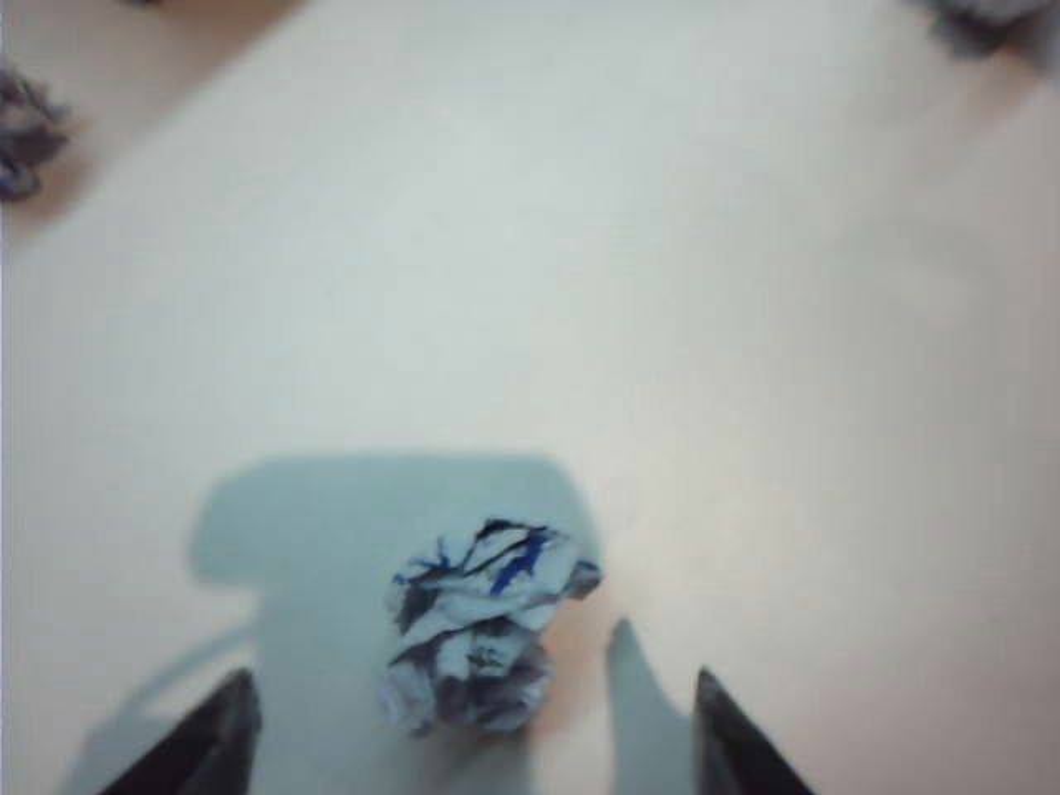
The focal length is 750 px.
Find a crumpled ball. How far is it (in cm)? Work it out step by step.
Location: (482, 626)
Edges: (486, 730), (498, 518)
Apparent size = sqrt((498 - 486)^2 + (730 - 518)^2) = 212 px
Physical size ≈ 3.9 cm
Distance = focal length * physical size / apparent size = 750 * 3.9 / 212 = 13.8 cm
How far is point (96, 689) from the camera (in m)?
0.162
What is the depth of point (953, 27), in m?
0.188
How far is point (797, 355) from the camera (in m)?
0.171
